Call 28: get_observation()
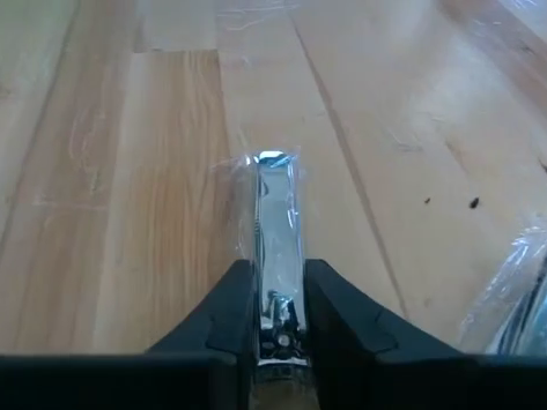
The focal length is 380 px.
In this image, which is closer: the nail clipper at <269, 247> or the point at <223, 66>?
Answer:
the nail clipper at <269, 247>
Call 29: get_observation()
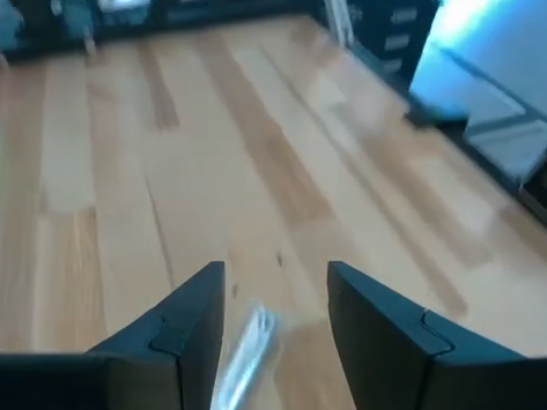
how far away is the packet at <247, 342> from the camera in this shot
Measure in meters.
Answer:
0.221 metres
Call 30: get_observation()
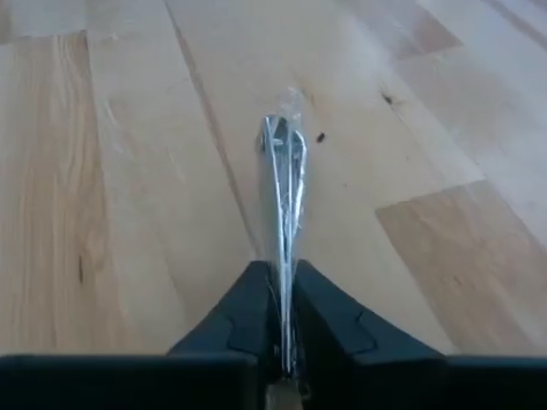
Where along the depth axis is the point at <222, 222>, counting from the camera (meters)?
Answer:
0.125 metres
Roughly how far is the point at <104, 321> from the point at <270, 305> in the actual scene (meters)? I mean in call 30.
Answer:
0.055 metres
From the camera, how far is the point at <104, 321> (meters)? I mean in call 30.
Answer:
0.104 metres
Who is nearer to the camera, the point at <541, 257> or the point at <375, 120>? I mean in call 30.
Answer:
the point at <541, 257>
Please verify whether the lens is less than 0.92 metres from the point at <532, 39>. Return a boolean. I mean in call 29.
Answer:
false
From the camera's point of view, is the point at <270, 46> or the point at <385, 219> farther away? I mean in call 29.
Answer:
the point at <270, 46>
